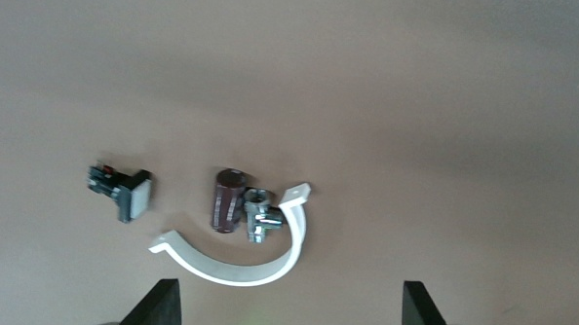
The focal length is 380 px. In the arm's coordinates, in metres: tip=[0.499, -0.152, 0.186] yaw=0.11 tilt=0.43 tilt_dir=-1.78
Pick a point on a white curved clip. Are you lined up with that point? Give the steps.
White curved clip: pixel (207, 267)
Going straight down, the gripper lands at: (332, 125)
Gap right in the image: about -0.142 m
Gap up in the image: about -0.177 m
Image right, in the arm's axes = (cos(yaw), sin(yaw)) = (cos(0.11), sin(0.11)) = (0.994, 0.110)
Image up, in the arm's axes = (-sin(yaw), cos(yaw)) = (-0.110, 0.994)
Move = gap right * image right + gap up * image up = -0.142 * (0.994, 0.110) + (-0.177) * (-0.110, 0.994) = (-0.122, -0.192) m
Target = tip + move = (0.499, -0.152) + (-0.122, -0.192) = (0.377, -0.344) m
Length of the move = sqrt((-0.122)^2 + (-0.192)^2) = 0.227 m
Lined up (within 0.02 m)? 0.227 >= 0.02, so no
